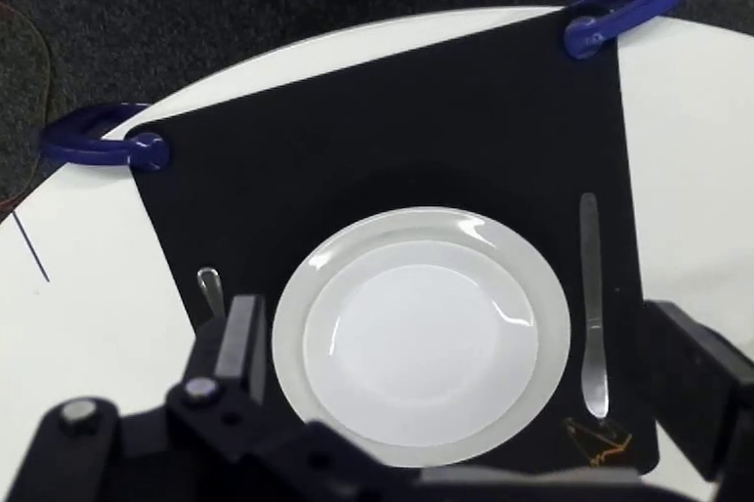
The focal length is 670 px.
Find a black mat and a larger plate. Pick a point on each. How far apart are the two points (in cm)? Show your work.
Black mat: at (381, 131), depth ≈ 50.5 cm
Larger plate: at (288, 342), depth ≈ 54.9 cm
Gap in the image plane ≈ 18.1 cm
Depth gap = 54.9 − 50.5 = 4.4 cm
Distance = √(gap in the image plane² + depth gap²) = √(18.1² + 4.4²) = 18.6 cm
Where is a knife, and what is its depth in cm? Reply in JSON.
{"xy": [592, 308], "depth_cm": 55.5}
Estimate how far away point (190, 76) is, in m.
1.254
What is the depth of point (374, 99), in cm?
49.5
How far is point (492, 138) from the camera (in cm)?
50.5
